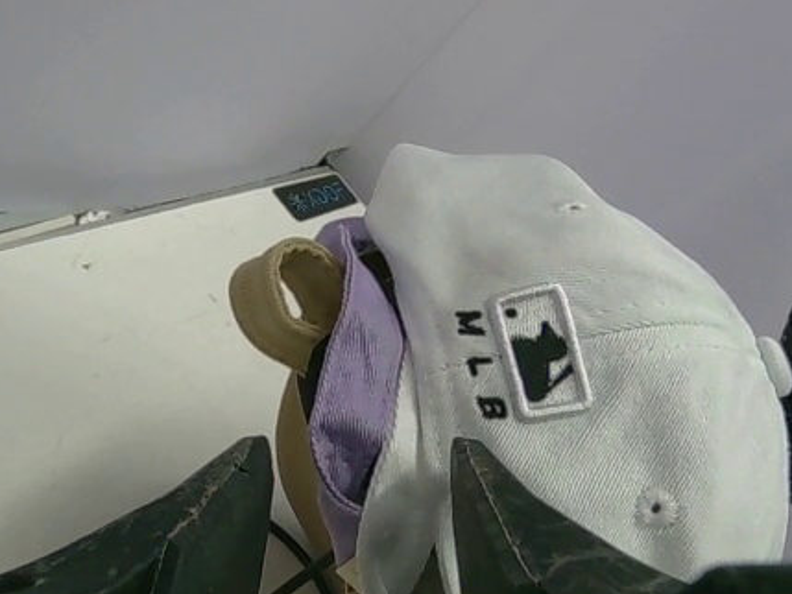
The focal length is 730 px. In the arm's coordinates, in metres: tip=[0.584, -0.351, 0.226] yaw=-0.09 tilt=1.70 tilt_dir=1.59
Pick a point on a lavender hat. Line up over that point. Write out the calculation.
Lavender hat: at (364, 366)
Where the gripper would land: (358, 453)
Offset right in the picture ≈ -0.004 m
Offset up in the picture ≈ 0.019 m
Picture right, in the arm's axes = (cos(yaw), sin(yaw)) = (cos(-0.09), sin(-0.09)) = (0.996, -0.090)
Picture up, in the arm's axes = (-sin(yaw), cos(yaw)) = (0.090, 0.996)
Move = offset right × picture right + offset up × picture up = -0.004 × (0.996, -0.090) + 0.019 × (0.090, 0.996) = (-0.002, 0.019) m
Goal = tip + move = (0.584, -0.351) + (-0.002, 0.019) = (0.582, -0.332) m
Distance to move = √((-0.002)² + 0.019²) = 0.019 m
Lined up before moving (within 0.02 m)? 0.019 < 0.02, so yes
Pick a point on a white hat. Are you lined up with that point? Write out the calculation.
White hat: at (621, 423)
Where the gripper would land: (358, 453)
Offset right in the picture ≈ 0.042 m
Offset up in the picture ≈ 0.007 m
Picture right, in the arm's axes = (cos(yaw), sin(yaw)) = (cos(-0.09), sin(-0.09)) = (0.996, -0.090)
Picture up, in the arm's axes = (-sin(yaw), cos(yaw)) = (0.090, 0.996)
Move = offset right × picture right + offset up × picture up = 0.042 × (0.996, -0.090) + 0.007 × (0.090, 0.996) = (0.042, 0.003) m
Goal = tip + move = (0.584, -0.351) + (0.042, 0.003) = (0.626, -0.348) m
Distance to move = √(0.042² + 0.003²) = 0.042 m
Lined up (within 0.02 m)? 0.042 ≥ 0.02, so no
